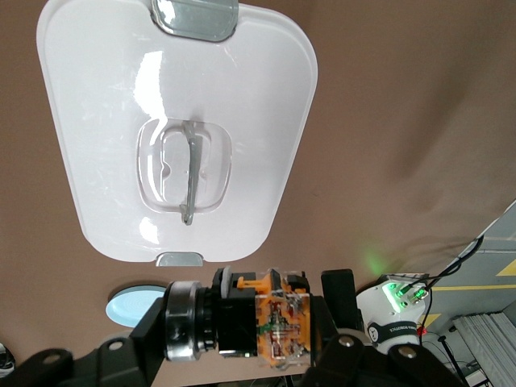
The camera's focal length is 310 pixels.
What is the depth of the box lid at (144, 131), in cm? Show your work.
Real span ~ 23.7 cm
Opposite edges: (56, 131), (302, 131)
Span in the image = 302 - 56 = 246 px
Distance = focal length * real span / span in the image = 310 * 23.7 / 246 = 29.9 cm
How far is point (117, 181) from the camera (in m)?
0.333
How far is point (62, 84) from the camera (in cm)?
25.5
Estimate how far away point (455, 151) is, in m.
0.587
